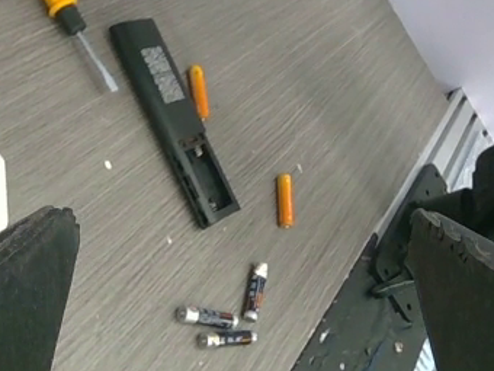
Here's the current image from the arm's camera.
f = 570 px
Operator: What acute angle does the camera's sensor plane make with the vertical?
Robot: 42 deg.
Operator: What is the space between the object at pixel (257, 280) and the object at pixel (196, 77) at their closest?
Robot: 11.1 cm.
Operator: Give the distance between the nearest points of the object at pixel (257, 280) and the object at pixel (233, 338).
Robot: 0.9 cm.
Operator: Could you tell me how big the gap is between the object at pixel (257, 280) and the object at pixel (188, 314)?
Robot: 1.4 cm.
